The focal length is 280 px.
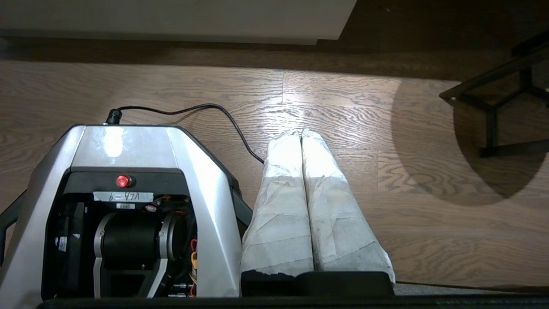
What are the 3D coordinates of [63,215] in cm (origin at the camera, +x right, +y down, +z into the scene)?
(-47.1, 13.2, 60.7)

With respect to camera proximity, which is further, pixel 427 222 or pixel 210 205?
pixel 427 222

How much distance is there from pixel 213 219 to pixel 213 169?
0.349 feet

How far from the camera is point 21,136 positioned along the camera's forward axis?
840mm

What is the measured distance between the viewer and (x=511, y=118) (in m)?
0.86

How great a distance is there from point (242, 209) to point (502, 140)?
0.83 metres

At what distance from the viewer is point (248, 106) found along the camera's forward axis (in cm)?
84.8

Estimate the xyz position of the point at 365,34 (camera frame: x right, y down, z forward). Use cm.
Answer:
(27.9, -37.8, 86.2)

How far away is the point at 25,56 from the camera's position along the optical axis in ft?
2.81

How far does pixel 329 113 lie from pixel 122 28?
635 millimetres

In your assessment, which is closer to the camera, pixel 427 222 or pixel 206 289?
pixel 206 289

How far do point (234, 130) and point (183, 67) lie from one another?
0.25 metres

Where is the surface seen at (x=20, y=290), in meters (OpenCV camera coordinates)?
(-0.531, 0.280, 0.573)

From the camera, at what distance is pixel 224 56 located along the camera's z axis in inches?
33.78

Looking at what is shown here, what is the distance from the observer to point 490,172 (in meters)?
0.84

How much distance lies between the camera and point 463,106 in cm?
85.1

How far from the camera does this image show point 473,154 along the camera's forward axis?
84.4cm

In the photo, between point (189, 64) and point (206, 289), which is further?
point (189, 64)

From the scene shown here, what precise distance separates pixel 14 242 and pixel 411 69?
3.651 ft

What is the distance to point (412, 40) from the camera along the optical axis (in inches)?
33.84

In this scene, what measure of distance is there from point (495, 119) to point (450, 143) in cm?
13.8
